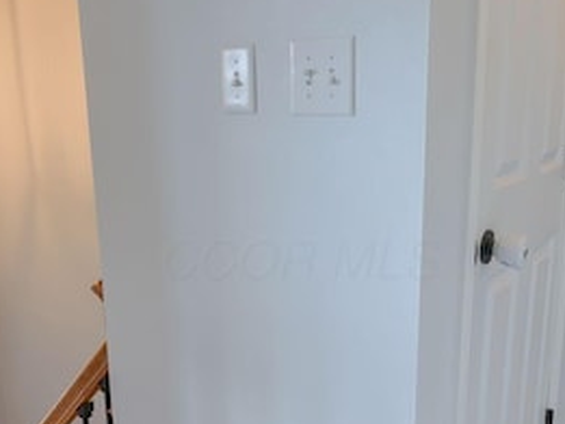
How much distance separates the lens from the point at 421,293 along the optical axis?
3.24 feet

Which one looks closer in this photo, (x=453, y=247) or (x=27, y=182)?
(x=453, y=247)

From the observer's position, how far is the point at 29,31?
3.23 meters

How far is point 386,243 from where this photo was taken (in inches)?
39.6

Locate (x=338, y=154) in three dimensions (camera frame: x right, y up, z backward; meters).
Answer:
(0.09, 0.09, -1.04)

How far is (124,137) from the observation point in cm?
132

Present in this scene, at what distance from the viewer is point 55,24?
3.11m

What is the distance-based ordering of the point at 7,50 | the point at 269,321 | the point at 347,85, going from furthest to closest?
the point at 7,50, the point at 269,321, the point at 347,85

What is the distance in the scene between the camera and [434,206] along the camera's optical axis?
1.00 metres

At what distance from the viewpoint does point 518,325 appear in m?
1.48

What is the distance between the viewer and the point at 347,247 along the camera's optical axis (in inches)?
41.5

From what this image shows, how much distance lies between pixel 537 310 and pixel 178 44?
1084mm

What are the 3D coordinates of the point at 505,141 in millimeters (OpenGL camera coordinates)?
(441, 135, -1264)

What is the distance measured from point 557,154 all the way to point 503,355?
0.54 metres

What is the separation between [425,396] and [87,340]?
269 centimetres

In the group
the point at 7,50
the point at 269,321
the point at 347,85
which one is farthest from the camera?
the point at 7,50

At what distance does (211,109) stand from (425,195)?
0.44m

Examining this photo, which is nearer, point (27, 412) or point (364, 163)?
point (364, 163)

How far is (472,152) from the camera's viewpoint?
3.61 feet

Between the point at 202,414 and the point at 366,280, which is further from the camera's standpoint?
the point at 202,414

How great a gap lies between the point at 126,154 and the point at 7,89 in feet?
7.96

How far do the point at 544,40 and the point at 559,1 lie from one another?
0.42 ft

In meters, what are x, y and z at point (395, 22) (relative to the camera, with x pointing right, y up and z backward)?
(0.17, 0.27, -0.95)
